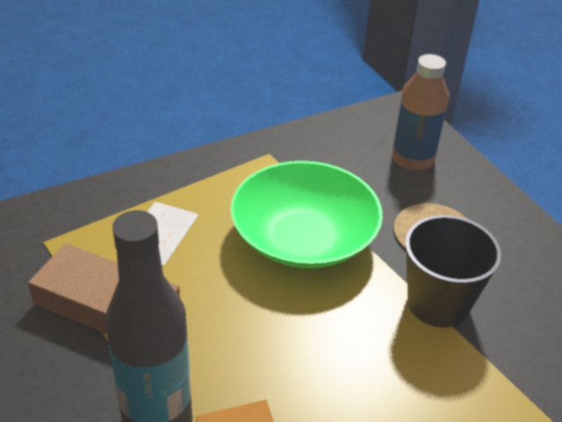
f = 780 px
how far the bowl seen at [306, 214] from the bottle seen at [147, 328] 35.0 cm
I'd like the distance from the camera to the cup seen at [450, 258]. 78.9 cm
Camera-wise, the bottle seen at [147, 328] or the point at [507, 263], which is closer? The bottle seen at [147, 328]
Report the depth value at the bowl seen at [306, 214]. 87.3 cm
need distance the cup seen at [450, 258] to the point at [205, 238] 25.9 cm
